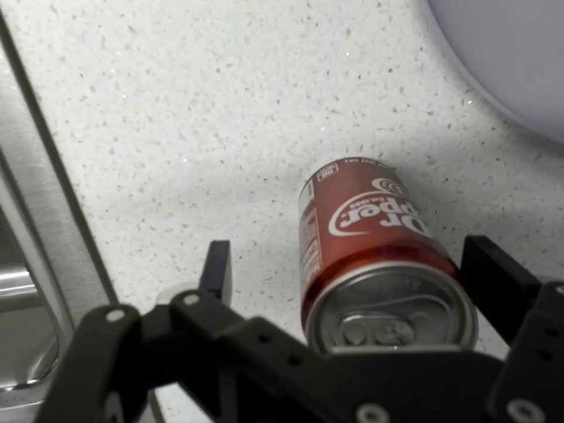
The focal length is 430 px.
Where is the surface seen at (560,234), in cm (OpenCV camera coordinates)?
(15.1, 1.2, 23.9)

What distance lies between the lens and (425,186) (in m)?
0.229

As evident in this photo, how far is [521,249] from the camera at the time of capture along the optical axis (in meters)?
0.243

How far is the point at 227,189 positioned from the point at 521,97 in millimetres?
148

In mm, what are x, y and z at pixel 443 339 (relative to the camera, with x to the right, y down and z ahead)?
(52, 41, 142)

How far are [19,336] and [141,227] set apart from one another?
19.8cm

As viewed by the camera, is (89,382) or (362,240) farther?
(362,240)

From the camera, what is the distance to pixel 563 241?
24.0cm

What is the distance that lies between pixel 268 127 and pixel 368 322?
0.115 metres

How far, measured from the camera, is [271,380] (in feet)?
0.267

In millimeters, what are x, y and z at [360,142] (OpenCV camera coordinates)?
(40, -35, 219)

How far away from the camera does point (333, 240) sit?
0.149m

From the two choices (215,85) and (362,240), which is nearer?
(362,240)

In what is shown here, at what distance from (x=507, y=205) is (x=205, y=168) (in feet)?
0.530

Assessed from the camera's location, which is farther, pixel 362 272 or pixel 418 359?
pixel 362 272

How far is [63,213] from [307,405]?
20.9 cm

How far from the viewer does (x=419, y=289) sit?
0.135m

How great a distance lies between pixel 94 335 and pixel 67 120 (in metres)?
0.157

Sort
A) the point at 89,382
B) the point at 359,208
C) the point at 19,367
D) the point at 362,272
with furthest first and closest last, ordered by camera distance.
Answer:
the point at 19,367 > the point at 359,208 > the point at 362,272 > the point at 89,382

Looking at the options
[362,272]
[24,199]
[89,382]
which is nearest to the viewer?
[89,382]

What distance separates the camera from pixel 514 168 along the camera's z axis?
224 mm

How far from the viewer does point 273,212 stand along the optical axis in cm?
23.6

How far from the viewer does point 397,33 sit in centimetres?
19.8
